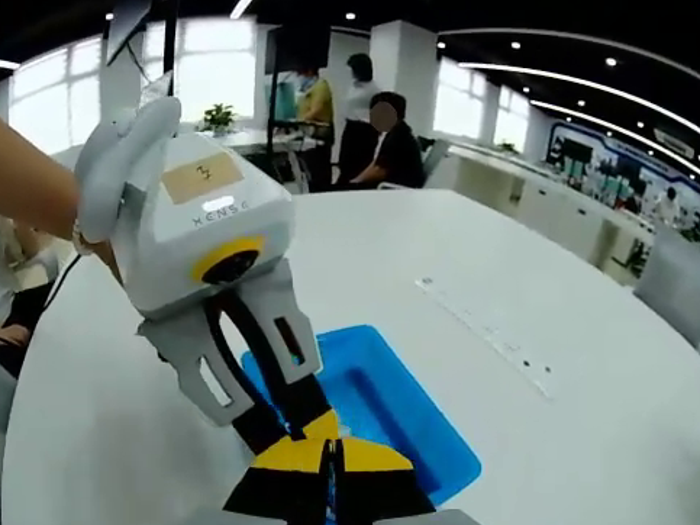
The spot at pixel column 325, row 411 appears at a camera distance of 14.6 cm.
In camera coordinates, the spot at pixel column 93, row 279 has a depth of 37.5 cm.
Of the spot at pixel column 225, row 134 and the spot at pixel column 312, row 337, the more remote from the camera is the spot at pixel column 225, row 134.
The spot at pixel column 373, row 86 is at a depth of 222.7 cm.
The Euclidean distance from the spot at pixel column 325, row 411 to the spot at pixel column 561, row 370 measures 33.9 cm.
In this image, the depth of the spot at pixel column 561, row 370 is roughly 31.2 cm.
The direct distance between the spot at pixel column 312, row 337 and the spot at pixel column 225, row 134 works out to 319.5 cm.
